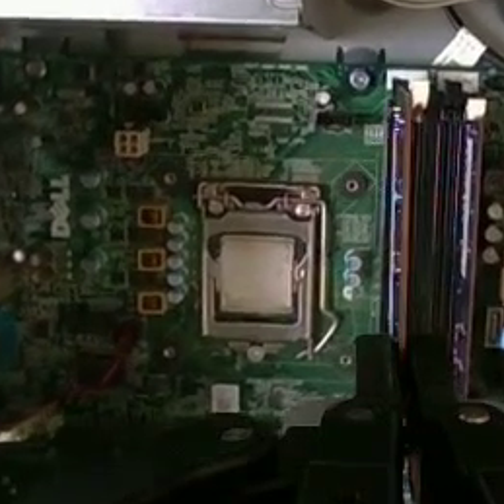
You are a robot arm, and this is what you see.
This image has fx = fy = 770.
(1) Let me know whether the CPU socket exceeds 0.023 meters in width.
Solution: Yes
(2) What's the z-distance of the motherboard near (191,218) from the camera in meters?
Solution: ~0.317 meters
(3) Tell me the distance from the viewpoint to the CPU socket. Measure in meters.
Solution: ~0.314 meters
